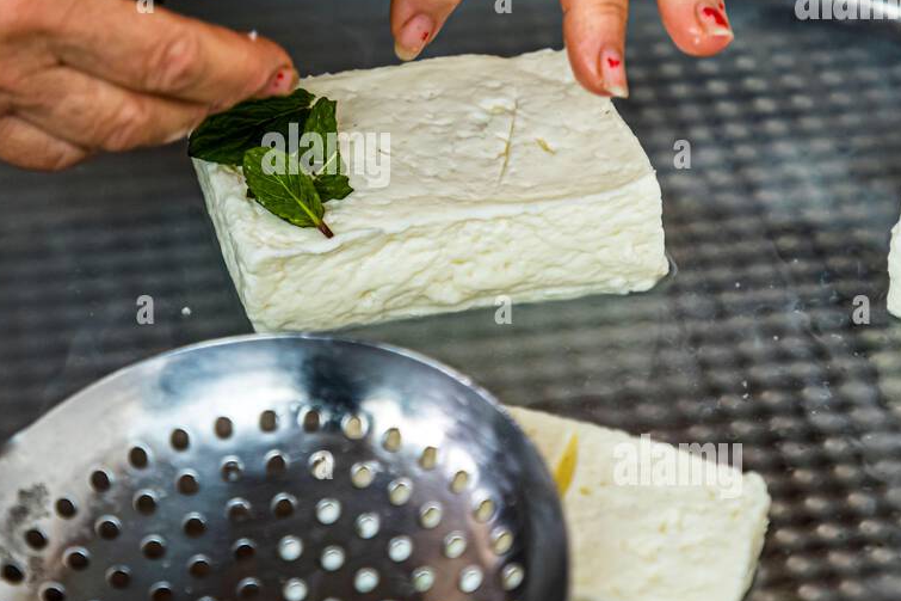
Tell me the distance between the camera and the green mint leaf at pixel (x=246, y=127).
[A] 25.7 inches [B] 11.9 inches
A

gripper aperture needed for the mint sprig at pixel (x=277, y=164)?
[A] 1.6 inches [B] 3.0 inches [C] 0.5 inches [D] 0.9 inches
A

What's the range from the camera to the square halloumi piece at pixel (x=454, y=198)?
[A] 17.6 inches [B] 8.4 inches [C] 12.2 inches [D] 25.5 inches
D

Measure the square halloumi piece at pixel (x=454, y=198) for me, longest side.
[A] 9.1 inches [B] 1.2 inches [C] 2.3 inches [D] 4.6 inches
D

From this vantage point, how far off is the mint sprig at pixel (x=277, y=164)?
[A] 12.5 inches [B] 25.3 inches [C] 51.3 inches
B

